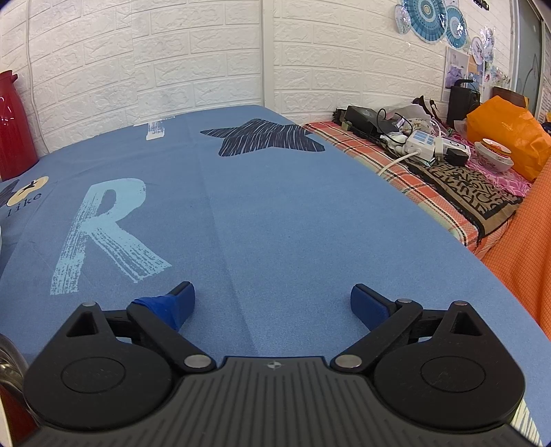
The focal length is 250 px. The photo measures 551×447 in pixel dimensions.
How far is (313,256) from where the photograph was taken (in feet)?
0.60

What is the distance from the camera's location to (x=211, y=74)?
0.58 metres

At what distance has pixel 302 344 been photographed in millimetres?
129

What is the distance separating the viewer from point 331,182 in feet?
0.90

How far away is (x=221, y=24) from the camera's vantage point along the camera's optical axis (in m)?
0.51

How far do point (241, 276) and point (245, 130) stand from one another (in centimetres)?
34.1

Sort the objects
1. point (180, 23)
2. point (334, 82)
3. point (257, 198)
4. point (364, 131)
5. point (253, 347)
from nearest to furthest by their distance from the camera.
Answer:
point (253, 347)
point (257, 198)
point (180, 23)
point (364, 131)
point (334, 82)

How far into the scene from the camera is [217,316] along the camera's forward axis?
0.14 metres

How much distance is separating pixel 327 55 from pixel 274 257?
2.401 ft

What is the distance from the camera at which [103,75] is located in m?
0.47

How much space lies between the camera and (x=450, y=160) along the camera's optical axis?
0.56m

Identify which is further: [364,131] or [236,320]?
[364,131]

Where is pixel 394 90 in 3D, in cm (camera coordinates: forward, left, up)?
(79.2, -44.8, 50.1)

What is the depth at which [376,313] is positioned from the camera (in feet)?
0.33

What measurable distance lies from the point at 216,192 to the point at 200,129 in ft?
0.89

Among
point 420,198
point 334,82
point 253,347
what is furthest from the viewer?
point 334,82

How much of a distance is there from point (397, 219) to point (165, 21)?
686mm

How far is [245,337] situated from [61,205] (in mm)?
308

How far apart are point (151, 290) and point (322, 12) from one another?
2.692ft

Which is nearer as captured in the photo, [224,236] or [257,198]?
[224,236]

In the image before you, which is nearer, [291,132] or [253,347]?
[253,347]

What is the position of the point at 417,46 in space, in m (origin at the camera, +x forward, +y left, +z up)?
(0.704, -0.556, 0.693)

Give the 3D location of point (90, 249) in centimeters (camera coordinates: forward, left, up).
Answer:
(18.8, 16.7, -2.3)
